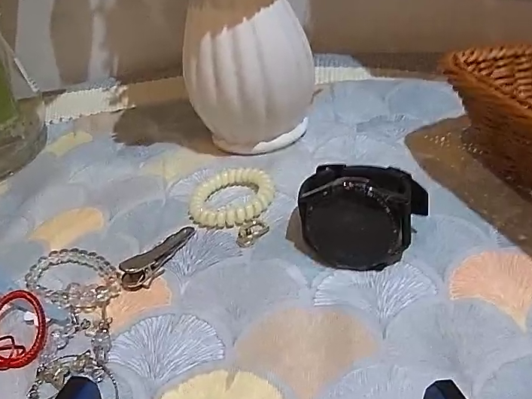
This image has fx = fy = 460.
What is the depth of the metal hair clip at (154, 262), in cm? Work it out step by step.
Actual size ≈ 4.3 cm
Edge pixels: (120, 282), (186, 245)
Size in pixels = √((186 − 120)² + (282 − 245)²) = 76 px
Distance = focal length × actual size / size in pixels = 460 × 4.3 / 76 = 26.0 cm
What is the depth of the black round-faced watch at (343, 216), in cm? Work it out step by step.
Actual size ≈ 5.4 cm
Edge pixels: (298, 214), (410, 221)
Size in pixels = √((410 − 298)² + (221 − 214)²) = 112 px
Distance = focal length × actual size / size in pixels = 460 × 5.4 / 112 = 22.2 cm
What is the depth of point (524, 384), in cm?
15.9
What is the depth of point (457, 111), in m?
0.336
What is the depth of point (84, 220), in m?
0.299
